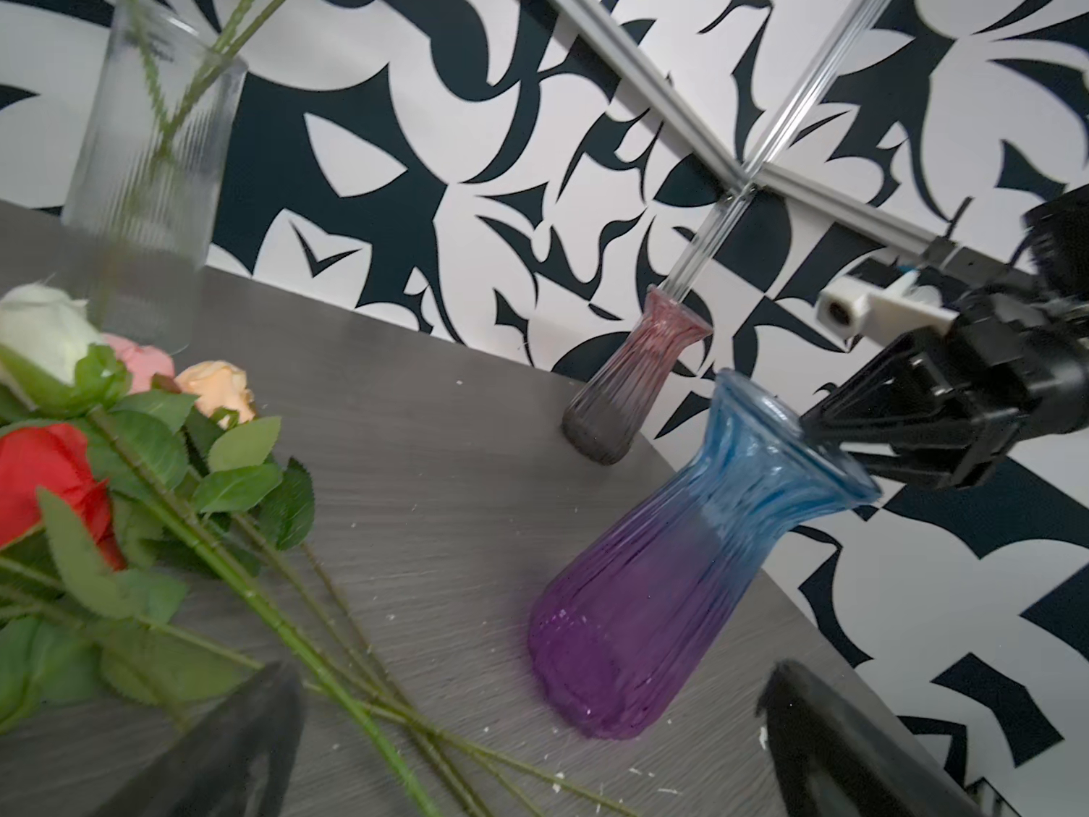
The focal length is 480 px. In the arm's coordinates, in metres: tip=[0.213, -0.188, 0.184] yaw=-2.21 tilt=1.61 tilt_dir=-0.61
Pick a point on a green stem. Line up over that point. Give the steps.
Green stem: pixel (198, 538)
Where the gripper would land: below the image
Error right in the image ~ -0.104 m
Error up in the image ~ 0.135 m
Image right, in the arm's axes = (cos(yaw), sin(yaw)) = (cos(-2.21), sin(-2.21)) = (-0.597, -0.803)
Image up, in the arm's axes = (-sin(yaw), cos(yaw)) = (0.803, -0.597)
Move = error right * image right + error up * image up = -0.104 * (-0.597, -0.803) + 0.135 * (0.803, -0.597) = (0.170, 0.003) m
New position = tip + move = (0.213, -0.188) + (0.170, 0.003) = (0.383, -0.185) m
Length of the move = sqrt(0.170**2 + 0.003**2) = 0.170 m
Lined up to begin with (within 0.02 m)? 0.170 >= 0.02, so no
